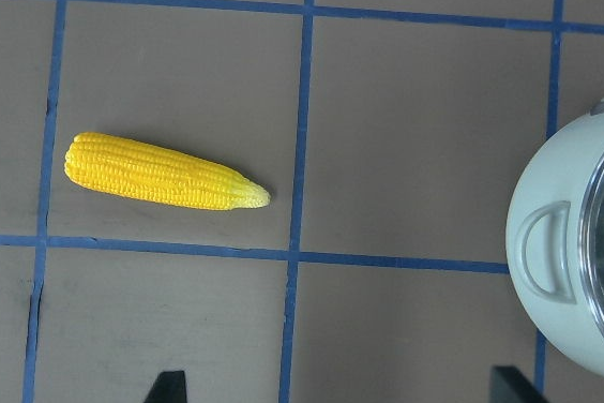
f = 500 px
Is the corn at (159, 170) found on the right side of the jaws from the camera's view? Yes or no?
no
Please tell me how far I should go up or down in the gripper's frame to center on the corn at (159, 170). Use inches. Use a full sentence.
For the arm to point straight at the corn at (159, 170), its up/down shift in the gripper's frame is 2.2 inches up.
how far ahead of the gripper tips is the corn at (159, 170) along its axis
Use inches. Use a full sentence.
In the gripper's forward direction, the gap from the tips to the corn at (159, 170) measures 11.0 inches.
